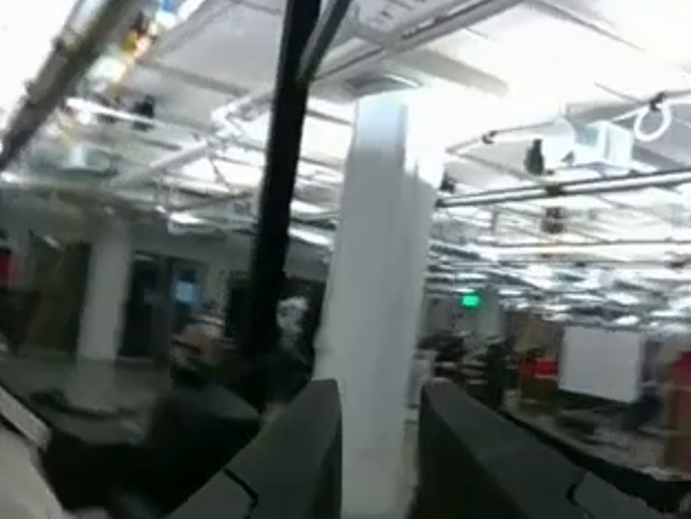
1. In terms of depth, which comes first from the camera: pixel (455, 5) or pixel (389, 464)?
Pixel (455, 5)
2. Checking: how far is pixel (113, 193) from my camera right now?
4.39 metres
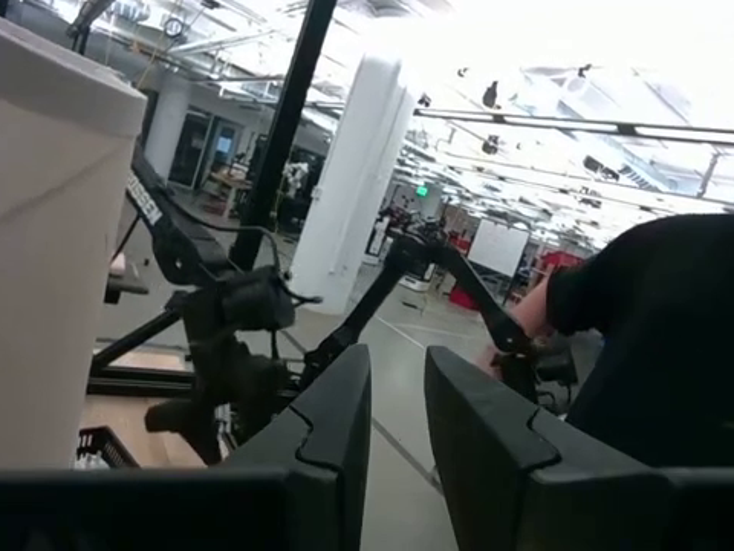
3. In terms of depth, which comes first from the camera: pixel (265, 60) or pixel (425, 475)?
Pixel (425, 475)
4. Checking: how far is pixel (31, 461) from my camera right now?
0.20 metres
